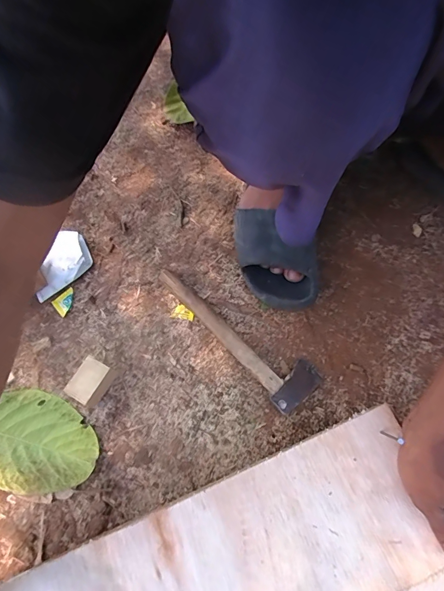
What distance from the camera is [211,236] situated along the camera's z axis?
1.879 feet

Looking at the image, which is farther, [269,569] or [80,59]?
[269,569]

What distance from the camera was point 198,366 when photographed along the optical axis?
513 mm

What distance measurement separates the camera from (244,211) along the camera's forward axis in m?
0.527

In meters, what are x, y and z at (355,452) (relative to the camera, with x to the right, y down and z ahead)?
(0.147, 0.174, 0.408)

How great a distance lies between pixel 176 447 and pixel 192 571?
135 mm

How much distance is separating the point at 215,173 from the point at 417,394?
445 mm

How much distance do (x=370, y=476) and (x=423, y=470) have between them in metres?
0.054

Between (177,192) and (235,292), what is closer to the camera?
(235,292)

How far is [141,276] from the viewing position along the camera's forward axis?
55.6cm

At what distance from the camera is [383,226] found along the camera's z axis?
0.563 m

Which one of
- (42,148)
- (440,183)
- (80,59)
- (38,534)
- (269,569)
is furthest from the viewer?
(440,183)

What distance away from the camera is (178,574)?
379 mm

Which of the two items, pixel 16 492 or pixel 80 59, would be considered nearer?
pixel 80 59

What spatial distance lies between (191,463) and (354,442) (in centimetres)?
20.3

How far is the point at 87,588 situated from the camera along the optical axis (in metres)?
0.377

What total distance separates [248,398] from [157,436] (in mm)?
129

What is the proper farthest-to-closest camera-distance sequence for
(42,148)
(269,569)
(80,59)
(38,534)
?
(38,534), (269,569), (42,148), (80,59)

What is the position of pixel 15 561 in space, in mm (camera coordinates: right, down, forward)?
(-253, 325, 452)

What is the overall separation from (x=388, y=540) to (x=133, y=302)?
0.419 meters

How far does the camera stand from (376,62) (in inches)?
6.06

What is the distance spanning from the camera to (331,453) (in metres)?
0.409

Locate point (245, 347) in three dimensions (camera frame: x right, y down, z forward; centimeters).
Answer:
(3.1, 7.0, 49.4)
